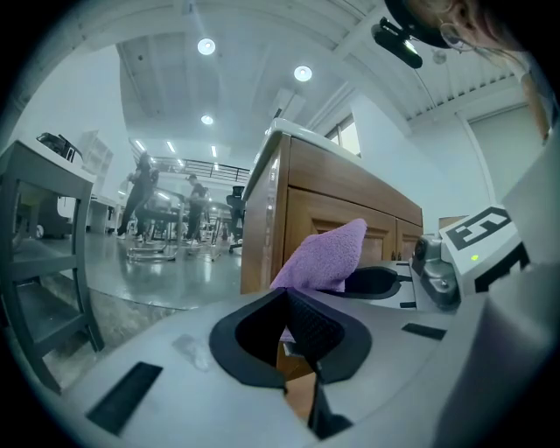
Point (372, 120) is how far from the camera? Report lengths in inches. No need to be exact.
Estimated at 89 inches.
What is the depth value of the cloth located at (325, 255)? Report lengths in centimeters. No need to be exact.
Somewhere near 11 centimeters.
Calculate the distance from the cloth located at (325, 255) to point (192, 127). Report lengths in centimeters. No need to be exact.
Roughly 652 centimeters.
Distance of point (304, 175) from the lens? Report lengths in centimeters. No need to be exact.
I'd say 16 centimeters.
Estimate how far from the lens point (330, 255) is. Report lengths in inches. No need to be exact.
4 inches, roughly.
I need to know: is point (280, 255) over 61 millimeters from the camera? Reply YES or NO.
YES
